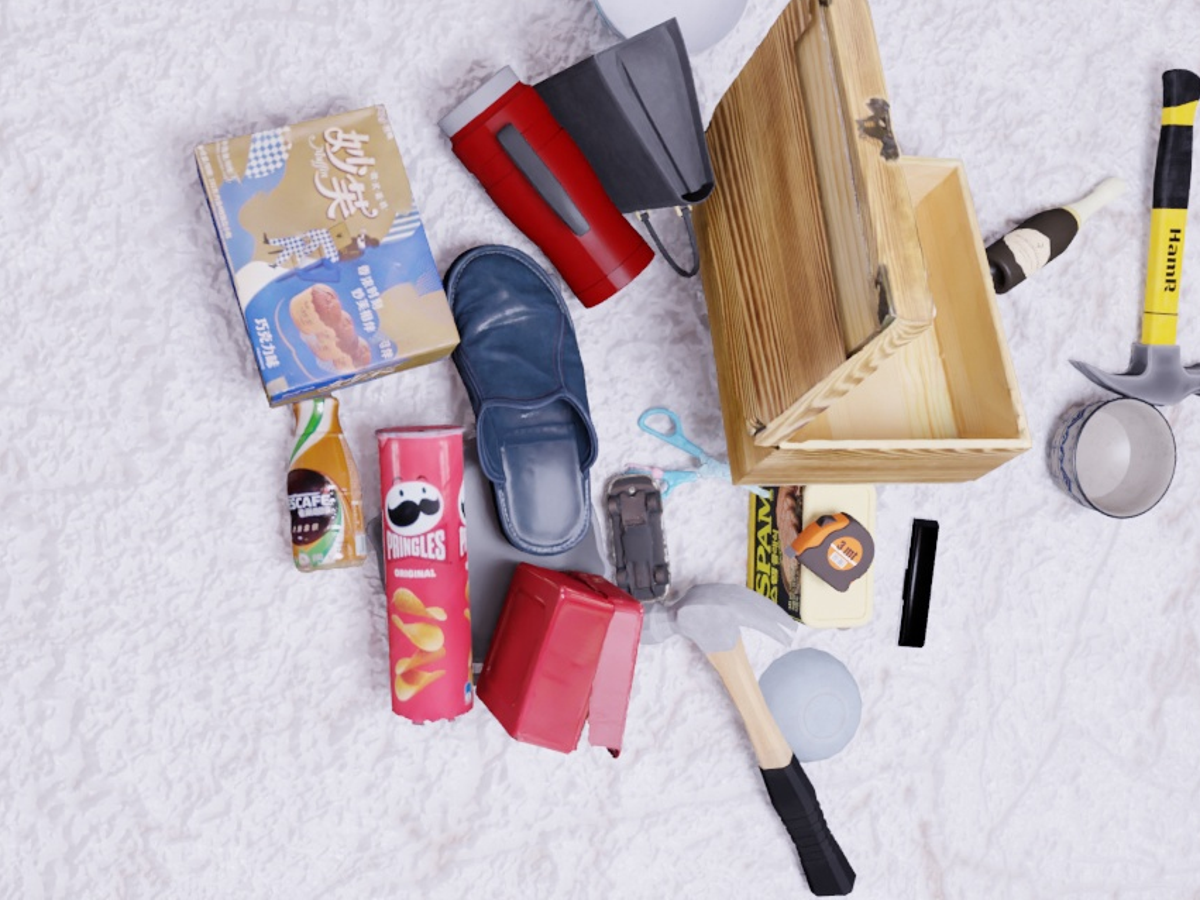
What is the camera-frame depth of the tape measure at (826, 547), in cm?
106.9
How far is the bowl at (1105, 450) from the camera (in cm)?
124.5
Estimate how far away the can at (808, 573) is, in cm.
114.1
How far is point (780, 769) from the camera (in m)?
1.13
